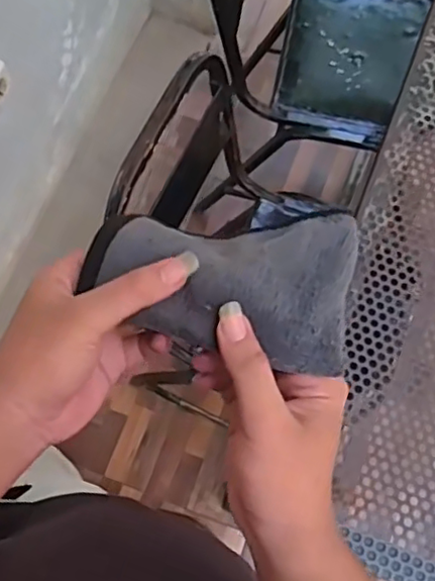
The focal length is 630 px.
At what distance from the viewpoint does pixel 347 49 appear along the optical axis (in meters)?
1.23

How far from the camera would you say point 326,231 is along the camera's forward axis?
14.69 inches

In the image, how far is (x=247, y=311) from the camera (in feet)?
1.10

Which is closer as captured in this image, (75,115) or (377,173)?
(377,173)

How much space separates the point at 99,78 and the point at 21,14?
0.46 meters

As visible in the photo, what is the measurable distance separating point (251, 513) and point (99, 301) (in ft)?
0.45

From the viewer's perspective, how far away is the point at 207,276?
34.2 cm

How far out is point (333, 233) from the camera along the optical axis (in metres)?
0.37

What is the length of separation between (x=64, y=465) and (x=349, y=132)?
809 mm

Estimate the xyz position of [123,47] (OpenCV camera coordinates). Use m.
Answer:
(-0.252, -0.649, 1.699)

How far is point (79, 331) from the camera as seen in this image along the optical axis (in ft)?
1.08

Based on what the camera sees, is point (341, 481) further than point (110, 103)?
No

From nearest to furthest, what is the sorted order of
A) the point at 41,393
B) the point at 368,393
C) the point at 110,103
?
the point at 41,393, the point at 368,393, the point at 110,103

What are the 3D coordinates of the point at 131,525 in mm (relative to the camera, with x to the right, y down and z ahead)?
(-61, 167, 443)

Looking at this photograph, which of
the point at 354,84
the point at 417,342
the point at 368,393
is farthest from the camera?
the point at 417,342

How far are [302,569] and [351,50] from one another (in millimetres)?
1115

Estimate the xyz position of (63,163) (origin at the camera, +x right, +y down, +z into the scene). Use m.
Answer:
(-0.376, -0.309, 1.536)

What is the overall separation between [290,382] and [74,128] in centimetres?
134.9

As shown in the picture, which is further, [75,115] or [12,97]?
[75,115]

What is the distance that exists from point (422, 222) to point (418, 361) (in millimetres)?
350

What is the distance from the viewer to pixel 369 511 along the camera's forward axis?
1.38 m

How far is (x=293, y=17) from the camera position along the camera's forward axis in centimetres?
126.2

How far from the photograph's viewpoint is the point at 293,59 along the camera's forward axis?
1214mm
